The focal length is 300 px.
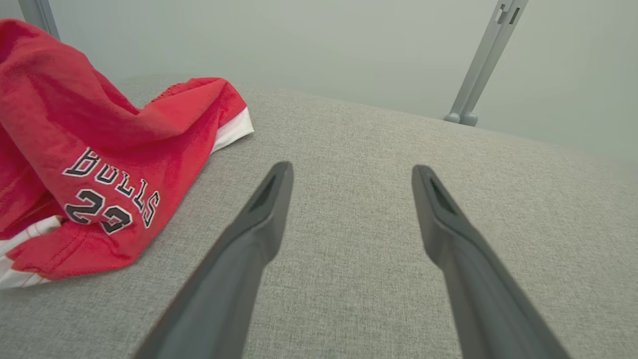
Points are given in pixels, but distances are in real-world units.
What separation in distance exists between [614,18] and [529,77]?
19.7cm

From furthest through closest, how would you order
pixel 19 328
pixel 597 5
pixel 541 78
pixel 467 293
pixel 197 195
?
pixel 541 78, pixel 597 5, pixel 197 195, pixel 19 328, pixel 467 293

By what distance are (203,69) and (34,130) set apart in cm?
59.2

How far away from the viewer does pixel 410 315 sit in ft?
0.639

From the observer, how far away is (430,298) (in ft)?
0.667

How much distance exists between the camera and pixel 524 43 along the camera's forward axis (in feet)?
1.980

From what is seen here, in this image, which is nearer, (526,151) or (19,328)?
(19,328)

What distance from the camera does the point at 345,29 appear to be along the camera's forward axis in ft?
1.998

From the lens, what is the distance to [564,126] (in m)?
0.722

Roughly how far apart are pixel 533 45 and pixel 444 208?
746 mm

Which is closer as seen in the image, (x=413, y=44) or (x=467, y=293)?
(x=467, y=293)

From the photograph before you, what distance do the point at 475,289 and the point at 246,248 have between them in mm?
53

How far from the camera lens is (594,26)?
1.836 ft

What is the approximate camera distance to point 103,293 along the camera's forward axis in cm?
18.7

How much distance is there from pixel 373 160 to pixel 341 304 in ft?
0.498

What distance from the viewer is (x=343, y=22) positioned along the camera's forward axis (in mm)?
601

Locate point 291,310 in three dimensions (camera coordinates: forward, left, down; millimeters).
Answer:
(191, 17, 80)

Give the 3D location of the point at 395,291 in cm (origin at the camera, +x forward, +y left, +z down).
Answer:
(20.5, -5.2, 7.6)

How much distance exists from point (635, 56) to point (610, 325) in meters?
0.751

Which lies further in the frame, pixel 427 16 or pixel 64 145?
pixel 427 16

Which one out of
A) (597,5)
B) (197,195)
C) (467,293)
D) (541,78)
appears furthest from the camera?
(541,78)

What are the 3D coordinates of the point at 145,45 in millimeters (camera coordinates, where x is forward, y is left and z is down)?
(673, 390, -300)

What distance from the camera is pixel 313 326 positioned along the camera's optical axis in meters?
0.186
